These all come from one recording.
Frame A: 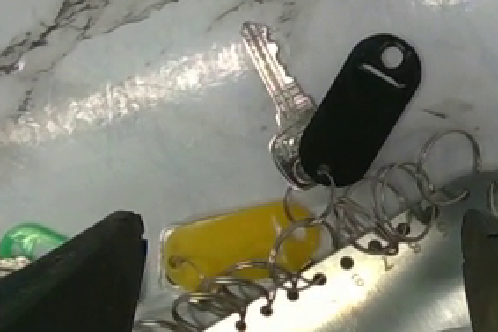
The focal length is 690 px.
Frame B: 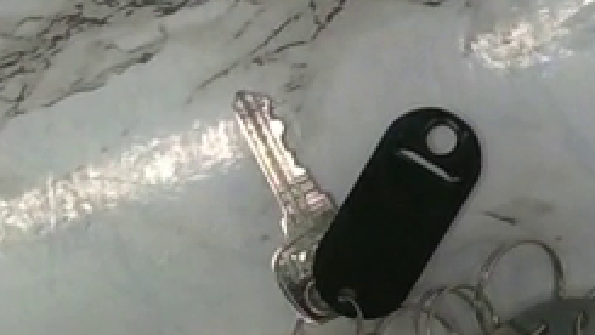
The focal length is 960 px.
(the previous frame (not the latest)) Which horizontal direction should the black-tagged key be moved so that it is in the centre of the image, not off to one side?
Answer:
left
